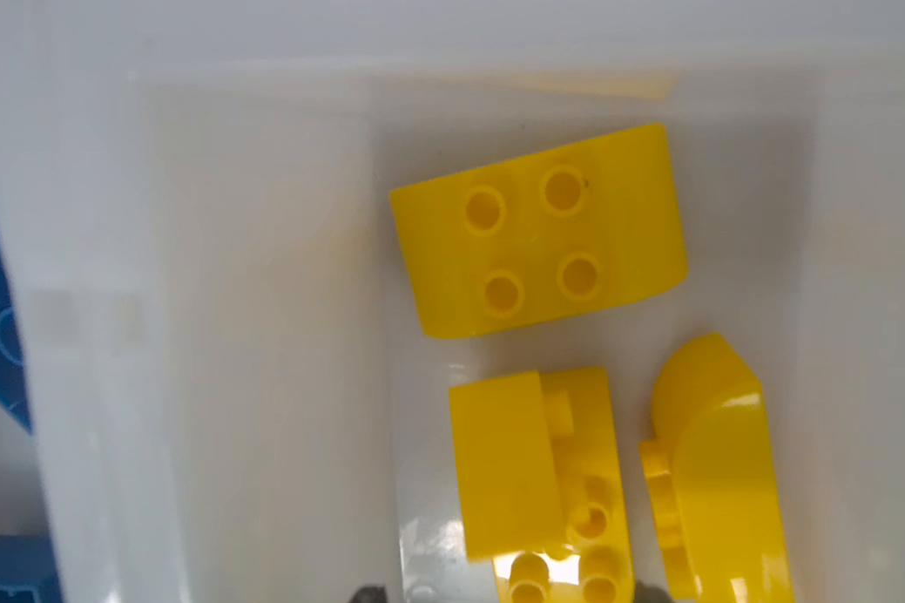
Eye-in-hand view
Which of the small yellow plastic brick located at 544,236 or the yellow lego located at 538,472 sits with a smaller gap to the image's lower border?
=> the yellow lego
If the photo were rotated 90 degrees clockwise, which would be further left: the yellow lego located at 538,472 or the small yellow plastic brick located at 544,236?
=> the yellow lego
